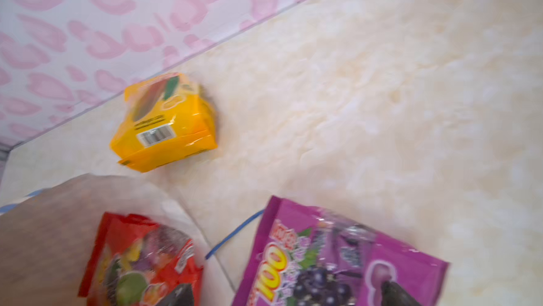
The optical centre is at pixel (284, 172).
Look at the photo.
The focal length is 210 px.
how far is the yellow packet from the camera along each axis (x right, y down, z forward)? give three numbers in m.
Answer: -0.162, -0.063, 0.284
